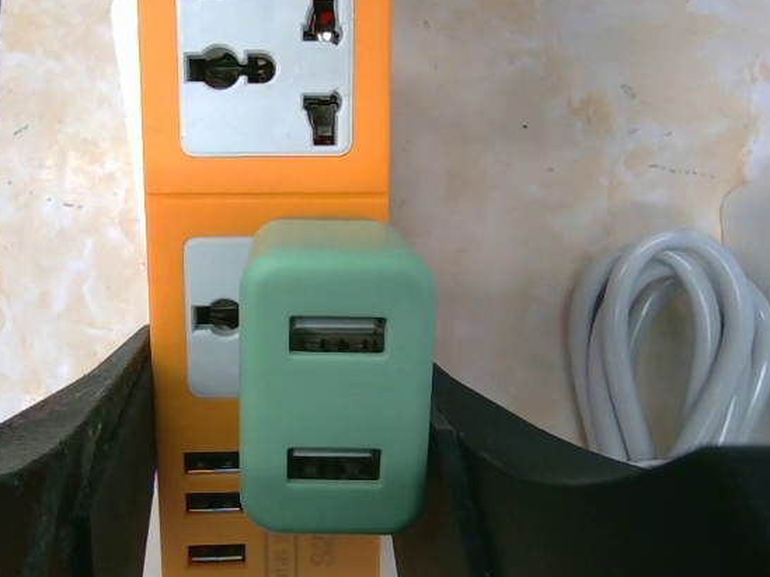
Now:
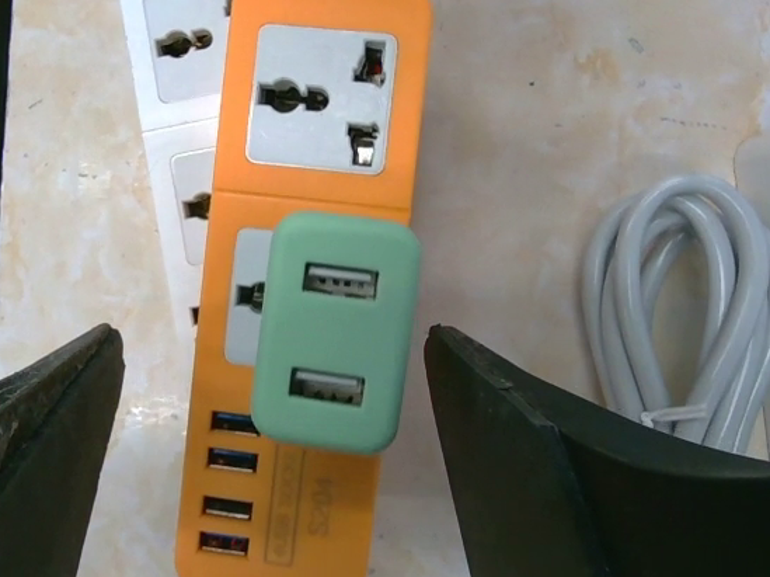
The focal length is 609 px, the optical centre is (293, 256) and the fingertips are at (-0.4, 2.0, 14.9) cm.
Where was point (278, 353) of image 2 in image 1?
[268, 430]
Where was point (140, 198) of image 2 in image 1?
[127, 230]
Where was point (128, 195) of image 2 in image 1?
[114, 227]
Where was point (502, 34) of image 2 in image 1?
[497, 75]
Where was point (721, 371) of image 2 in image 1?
[705, 424]
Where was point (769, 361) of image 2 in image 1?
[750, 416]
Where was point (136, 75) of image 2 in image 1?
[126, 104]
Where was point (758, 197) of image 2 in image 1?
[743, 248]
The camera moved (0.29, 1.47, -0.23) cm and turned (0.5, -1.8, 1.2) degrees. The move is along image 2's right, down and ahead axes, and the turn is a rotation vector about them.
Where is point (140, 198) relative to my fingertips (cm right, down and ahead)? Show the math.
Same point in image 1: (127, 230)
Lens distortion: small
Corrected for the turn = (127, 230) rotated by (-0.5, 1.8, -1.2) degrees = (147, 239)
Disparity in y = 239 - 198 = 41 px
Pixels from centre = 239 - 256 = -17 px
Depth = (focal length * move down - pixels from centre * move ahead) / disparity = (609 * 1.47 - (-17) * (-0.23)) / 41 = (895.23 - 3.91) / 41 = 891.32 / 41 = 21.7 cm
Right of the camera = (x - centre x) * depth / focal length = (140 - 293) * 21.7 / 609 = -5.5 cm
Down from the camera = (y - centre y) * depth / focal length = (198 - 256) * 21.7 / 609 = -2.1 cm
From the fingertips = (right, down, depth) - fingertips = (-5.5, -2.1, 21.7) - (-0.4, 2.0, 14.9) = (-5.1, -4.1, 6.8) cm
Is that point where the fingertips would close? no
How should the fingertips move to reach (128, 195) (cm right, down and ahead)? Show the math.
Same point in image 1: (114, 227)
Lens distortion: small
Corrected for the turn = (114, 227) rotated by (-0.5, 1.8, -1.2) degrees = (134, 236)
Disparity in y = 236 - 195 = 41 px
Pixels from centre = 236 - 256 = -20 px
Depth = (focal length * move down - pixels from centre * move ahead) / disparity = (609 * 1.47 - (-20) * (-0.23)) / 41 = (895.23 - 4.6) / 41 = 890.63 / 41 = 21.7 cm
Right of the camera = (x - centre x) * depth / focal length = (128 - 293) * 21.7 / 609 = -5.9 cm
Down from the camera = (y - centre y) * depth / focal length = (195 - 256) * 21.7 / 609 = -2.2 cm
From the fingertips = (right, down, depth) - fingertips = (-5.9, -2.2, 21.7) - (-0.4, 2.0, 14.9) = (-5.5, -4.2, 6.8) cm
Is that point where the fingertips would close? no
